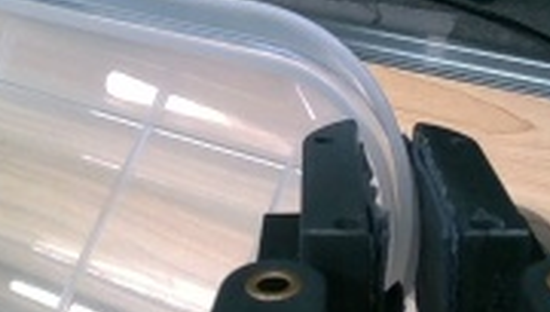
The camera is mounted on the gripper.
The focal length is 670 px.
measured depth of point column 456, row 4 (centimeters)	127.3
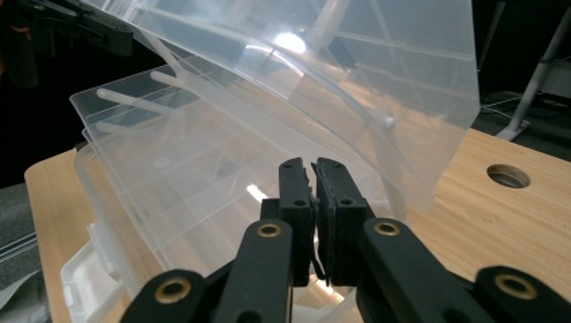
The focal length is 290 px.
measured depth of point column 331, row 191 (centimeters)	8.4
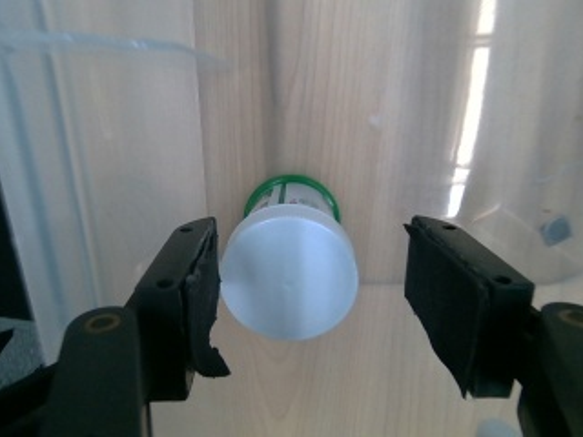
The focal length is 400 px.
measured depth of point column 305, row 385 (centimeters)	19.6
